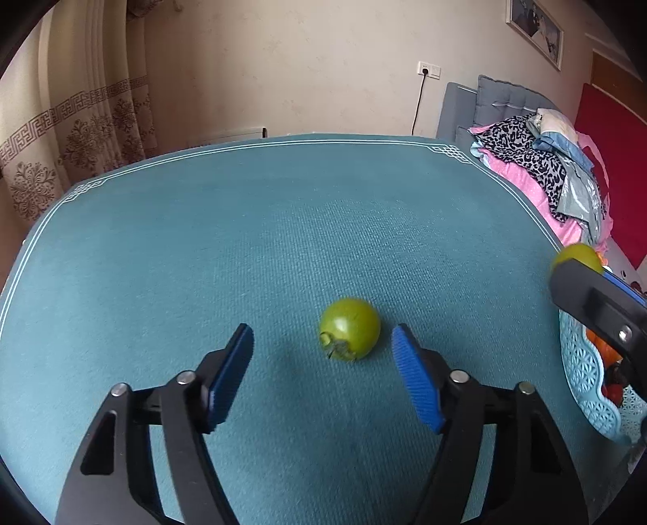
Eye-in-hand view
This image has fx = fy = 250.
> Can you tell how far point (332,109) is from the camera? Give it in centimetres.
Around 117.1 cm.
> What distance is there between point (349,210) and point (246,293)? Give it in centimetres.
Around 12.7 cm.
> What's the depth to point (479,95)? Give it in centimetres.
Around 106.7 cm.
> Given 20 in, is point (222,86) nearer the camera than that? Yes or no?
No.
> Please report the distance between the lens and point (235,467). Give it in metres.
Around 0.089 m.
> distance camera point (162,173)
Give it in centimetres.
Around 26.9 cm.
